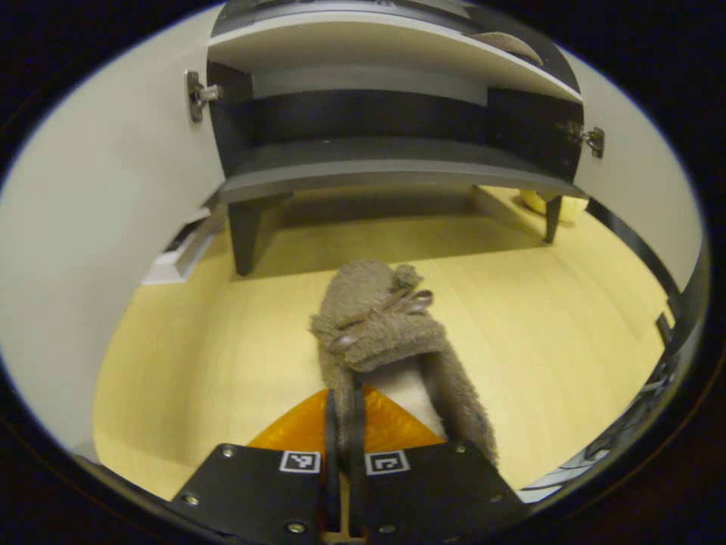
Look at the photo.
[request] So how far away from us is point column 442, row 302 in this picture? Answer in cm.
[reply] 23.3 centimetres.
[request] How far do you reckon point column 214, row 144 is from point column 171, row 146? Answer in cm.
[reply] 6.5 centimetres.
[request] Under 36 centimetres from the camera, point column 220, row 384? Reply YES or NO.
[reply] YES.
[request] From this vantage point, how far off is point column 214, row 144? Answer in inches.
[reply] 5.8 inches.
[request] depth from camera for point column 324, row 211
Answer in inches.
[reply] 14.3 inches.
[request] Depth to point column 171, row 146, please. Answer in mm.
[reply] 92 millimetres.
